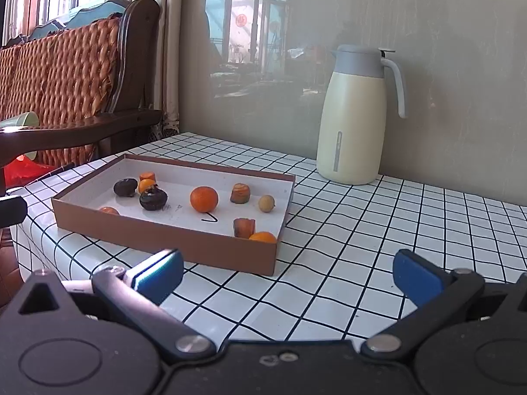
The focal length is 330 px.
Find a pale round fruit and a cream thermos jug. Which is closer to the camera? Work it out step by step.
Pale round fruit: at (266, 204), depth ≈ 49.6 cm
Cream thermos jug: at (353, 114), depth ≈ 59.5 cm
Depths: 49.6 < 59.5
Closer to the camera: pale round fruit
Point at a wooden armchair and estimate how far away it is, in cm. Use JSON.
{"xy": [58, 96], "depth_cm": 88.1}
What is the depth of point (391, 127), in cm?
70.5
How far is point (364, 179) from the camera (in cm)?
63.9
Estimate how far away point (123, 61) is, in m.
0.773
